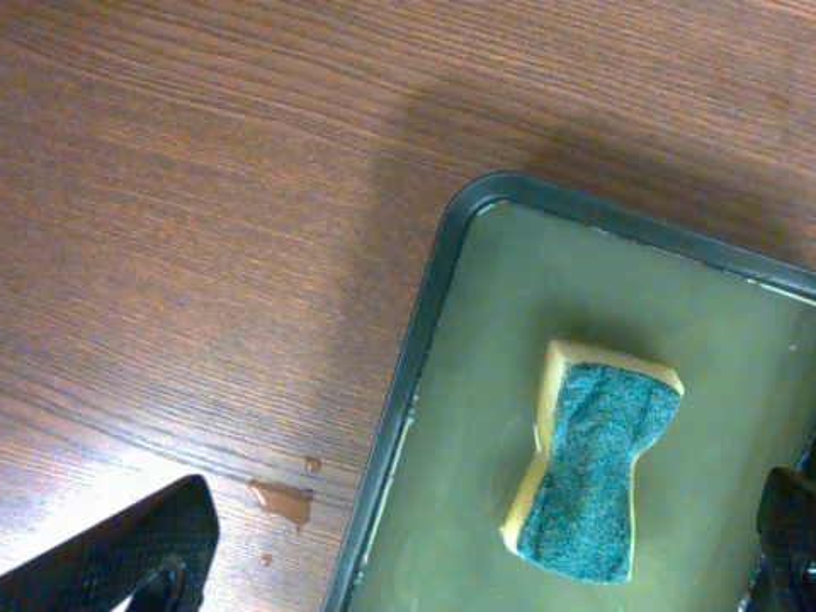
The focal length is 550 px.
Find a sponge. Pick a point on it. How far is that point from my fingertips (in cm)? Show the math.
Where the fingertips would meet: pixel (485, 502), depth ≈ 9.5 cm
Sponge: pixel (612, 393), depth ≈ 21.7 cm
Forward = object depth - fingertip depth = 21.7 - 9.5 = 12.2 cm
Right of the fingertips ≈ 4.9 cm
Down from the fingertips ≈ 0.0 cm
Total distance = √(forward² + right² + down²) = √(12.2² + 4.9² + 0.0²) = 13.1 cm
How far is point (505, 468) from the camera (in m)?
0.251
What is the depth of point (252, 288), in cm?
25.0
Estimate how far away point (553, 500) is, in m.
0.226
